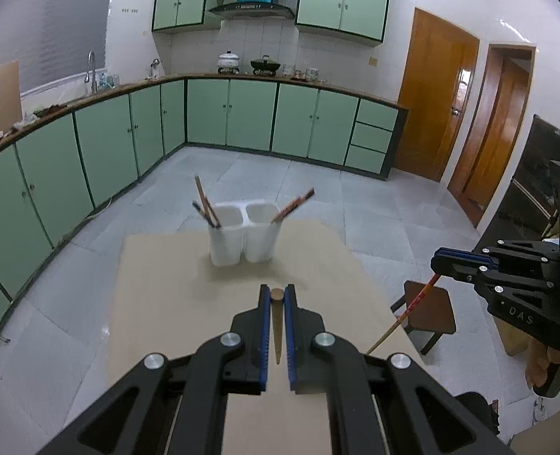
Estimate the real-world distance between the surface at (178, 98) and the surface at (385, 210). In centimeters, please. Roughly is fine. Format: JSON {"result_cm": 214}
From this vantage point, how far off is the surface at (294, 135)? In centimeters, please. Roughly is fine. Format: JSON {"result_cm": 221}
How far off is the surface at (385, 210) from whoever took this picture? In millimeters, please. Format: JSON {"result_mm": 1843}
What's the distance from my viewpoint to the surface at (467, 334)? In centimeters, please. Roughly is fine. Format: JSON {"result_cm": 97}
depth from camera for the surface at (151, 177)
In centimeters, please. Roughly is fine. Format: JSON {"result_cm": 184}
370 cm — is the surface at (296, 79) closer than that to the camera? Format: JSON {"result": true}
